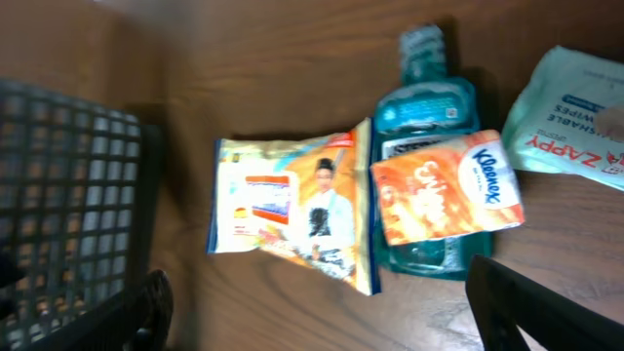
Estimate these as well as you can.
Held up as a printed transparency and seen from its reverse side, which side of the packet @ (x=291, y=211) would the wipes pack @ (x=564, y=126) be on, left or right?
Left
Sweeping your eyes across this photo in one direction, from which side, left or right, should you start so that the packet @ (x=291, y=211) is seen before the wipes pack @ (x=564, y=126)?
Left
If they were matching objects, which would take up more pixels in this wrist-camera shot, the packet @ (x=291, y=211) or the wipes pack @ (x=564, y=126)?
The wipes pack
